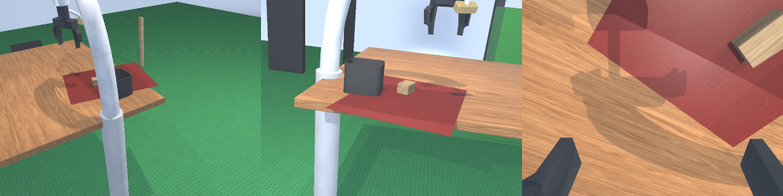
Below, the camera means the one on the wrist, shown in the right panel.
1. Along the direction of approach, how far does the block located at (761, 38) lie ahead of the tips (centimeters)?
Approx. 15 cm.
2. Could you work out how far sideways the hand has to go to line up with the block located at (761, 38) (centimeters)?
12 cm right.
